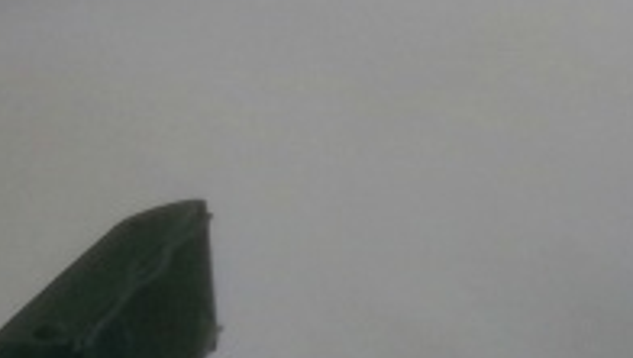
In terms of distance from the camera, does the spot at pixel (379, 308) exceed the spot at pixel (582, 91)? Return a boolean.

False

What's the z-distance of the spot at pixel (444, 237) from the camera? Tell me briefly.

21.7 cm, roughly.

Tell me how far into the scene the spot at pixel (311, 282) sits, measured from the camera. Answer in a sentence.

The spot at pixel (311, 282) sits about 21.1 cm away.

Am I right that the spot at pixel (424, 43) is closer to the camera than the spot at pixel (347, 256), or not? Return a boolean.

False

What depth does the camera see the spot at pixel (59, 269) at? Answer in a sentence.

The spot at pixel (59, 269) sits about 22.6 cm away.

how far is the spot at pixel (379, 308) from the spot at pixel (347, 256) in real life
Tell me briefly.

Looks like 2.2 cm.

